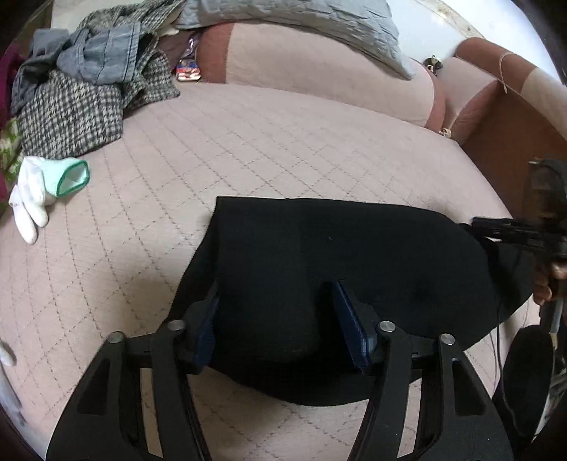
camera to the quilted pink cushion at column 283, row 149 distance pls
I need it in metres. It's about 0.264 m away.
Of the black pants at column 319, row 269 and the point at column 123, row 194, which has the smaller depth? It looks like the black pants at column 319, row 269 is nearer.
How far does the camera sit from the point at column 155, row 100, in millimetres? It's about 318 mm away.
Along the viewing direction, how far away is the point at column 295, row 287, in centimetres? I'd say 12.0 cm.
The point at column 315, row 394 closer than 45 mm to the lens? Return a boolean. false
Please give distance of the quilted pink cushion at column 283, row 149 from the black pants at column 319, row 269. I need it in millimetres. Somewhere around 187 mm.
